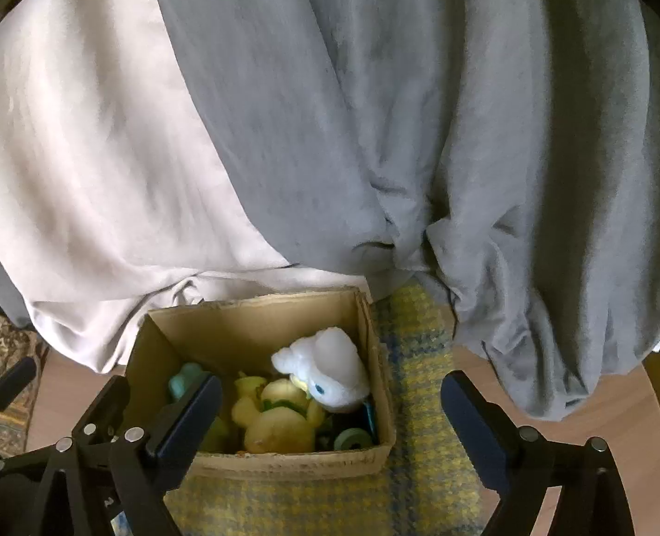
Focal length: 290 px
> Which is nearer in depth, the open cardboard box at (x=252, y=321) or the white plush bunny at (x=326, y=370)?
The white plush bunny
> How distant is the spot at (x=472, y=176) from the white plush bunny at (x=326, y=370) in cm?
19.6 centimeters
> What's the camera depth reading for the spot at (x=417, y=107) in cm?
27.1 centimeters
> Order the spot at (x=394, y=211) and the spot at (x=473, y=178) by distance to the camera: which is closest?
The spot at (x=473, y=178)
> Between the spot at (x=472, y=176) and the spot at (x=300, y=382), which is at greater depth?
The spot at (x=300, y=382)
> Can you tell how far the spot at (x=368, y=308) is from the camera in cm?
23.9 centimeters
